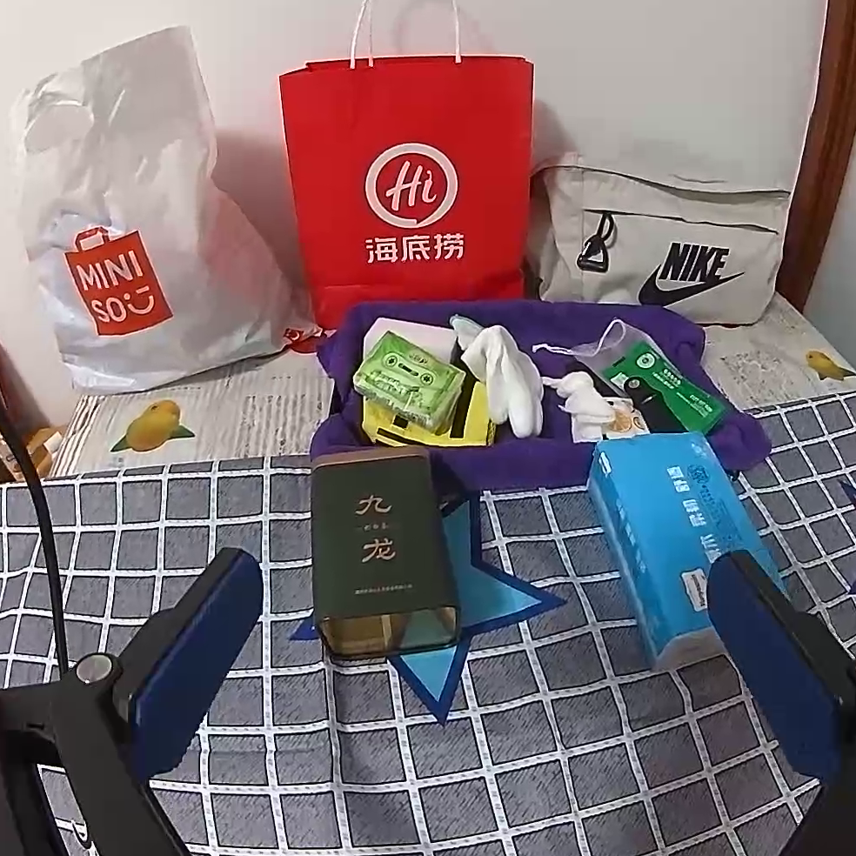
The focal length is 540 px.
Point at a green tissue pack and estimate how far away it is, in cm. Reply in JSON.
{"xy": [398, 376], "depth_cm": 40.4}
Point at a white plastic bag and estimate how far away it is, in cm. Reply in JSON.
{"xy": [157, 282], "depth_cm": 38.1}
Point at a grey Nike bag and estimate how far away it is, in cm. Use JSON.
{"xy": [693, 246], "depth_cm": 54.4}
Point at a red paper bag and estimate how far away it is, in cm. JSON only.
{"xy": [408, 157], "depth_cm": 44.8}
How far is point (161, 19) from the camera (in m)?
0.394
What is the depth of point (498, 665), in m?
0.302
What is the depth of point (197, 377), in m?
0.488
